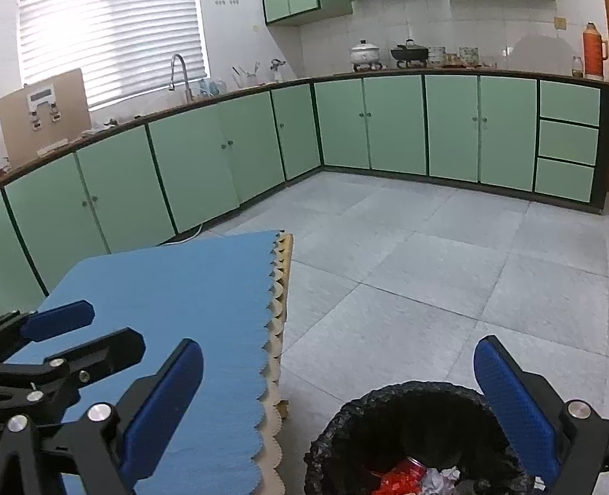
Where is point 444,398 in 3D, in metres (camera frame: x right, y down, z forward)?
(0.239, 0.266, 0.514)

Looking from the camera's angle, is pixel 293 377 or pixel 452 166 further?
pixel 452 166

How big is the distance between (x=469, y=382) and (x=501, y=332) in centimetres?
24.8

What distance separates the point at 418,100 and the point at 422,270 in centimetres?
123.8

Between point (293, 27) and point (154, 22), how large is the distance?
145.3cm

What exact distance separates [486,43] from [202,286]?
251.3 cm

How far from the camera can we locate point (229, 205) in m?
2.201

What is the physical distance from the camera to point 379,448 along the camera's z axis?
21.74 inches

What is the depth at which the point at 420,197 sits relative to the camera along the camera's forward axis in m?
2.017

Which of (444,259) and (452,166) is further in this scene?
(452,166)

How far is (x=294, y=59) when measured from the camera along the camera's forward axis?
2.941 meters

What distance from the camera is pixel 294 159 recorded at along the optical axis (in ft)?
8.381

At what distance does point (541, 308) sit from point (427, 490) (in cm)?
83.9

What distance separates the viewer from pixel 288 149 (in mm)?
2477

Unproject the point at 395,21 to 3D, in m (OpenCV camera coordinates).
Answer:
(0.696, -1.856, 2.247)

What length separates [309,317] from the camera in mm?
1234

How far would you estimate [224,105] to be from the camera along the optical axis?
197.5 cm

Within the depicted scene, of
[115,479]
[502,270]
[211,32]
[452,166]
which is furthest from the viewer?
[211,32]

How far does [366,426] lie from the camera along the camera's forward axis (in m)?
0.524

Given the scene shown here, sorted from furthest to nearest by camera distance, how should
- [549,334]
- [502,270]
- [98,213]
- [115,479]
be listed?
[98,213]
[502,270]
[549,334]
[115,479]

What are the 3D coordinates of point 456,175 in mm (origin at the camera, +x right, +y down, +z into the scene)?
(988, -478, 2026)

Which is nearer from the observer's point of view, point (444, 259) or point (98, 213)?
point (444, 259)

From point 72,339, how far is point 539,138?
7.143 ft
